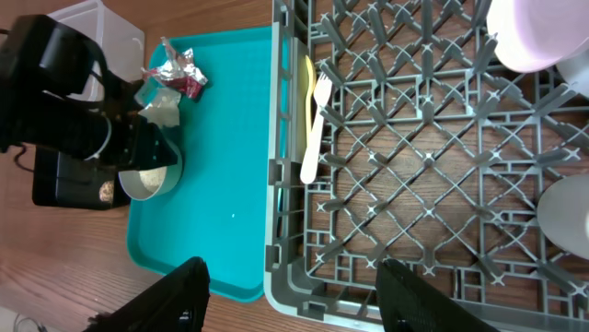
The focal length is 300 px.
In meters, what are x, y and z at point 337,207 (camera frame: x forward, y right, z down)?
(0.373, 0.057, 0.054)

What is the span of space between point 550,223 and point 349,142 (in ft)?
0.71

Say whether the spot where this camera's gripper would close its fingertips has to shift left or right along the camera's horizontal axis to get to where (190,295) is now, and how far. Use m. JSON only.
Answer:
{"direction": "left", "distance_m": 0.027}

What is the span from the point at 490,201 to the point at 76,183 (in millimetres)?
755

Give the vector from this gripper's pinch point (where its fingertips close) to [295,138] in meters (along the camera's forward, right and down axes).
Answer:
(0.280, 0.005, -0.067)

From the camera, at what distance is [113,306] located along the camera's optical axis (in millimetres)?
571

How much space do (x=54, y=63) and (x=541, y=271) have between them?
1.723ft

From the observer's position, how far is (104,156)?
361mm

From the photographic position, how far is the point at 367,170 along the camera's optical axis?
1.253 ft

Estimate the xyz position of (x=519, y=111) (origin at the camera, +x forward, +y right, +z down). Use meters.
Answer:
(0.313, 0.241, -0.057)

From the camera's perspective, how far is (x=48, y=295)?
662mm

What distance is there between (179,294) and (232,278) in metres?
0.42

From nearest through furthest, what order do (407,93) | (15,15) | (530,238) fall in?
(530,238), (407,93), (15,15)

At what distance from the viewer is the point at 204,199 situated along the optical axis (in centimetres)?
49.5

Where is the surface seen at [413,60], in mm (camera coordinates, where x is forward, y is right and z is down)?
(361, 148, -126)

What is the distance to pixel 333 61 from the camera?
403mm

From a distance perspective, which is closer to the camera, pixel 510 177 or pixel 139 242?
pixel 510 177

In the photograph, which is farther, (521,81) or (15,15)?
(15,15)

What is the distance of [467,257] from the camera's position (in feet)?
1.07

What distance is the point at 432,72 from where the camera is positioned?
0.34 metres

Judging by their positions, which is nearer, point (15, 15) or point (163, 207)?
point (163, 207)

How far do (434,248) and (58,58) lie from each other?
0.45 meters

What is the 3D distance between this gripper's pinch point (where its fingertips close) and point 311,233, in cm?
31.2

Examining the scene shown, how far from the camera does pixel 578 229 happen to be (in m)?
0.21

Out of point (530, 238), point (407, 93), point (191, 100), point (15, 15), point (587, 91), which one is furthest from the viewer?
point (15, 15)

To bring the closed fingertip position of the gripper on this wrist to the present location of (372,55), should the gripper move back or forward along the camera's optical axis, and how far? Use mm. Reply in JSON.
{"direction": "forward", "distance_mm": 226}

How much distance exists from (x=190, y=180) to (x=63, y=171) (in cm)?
38.0
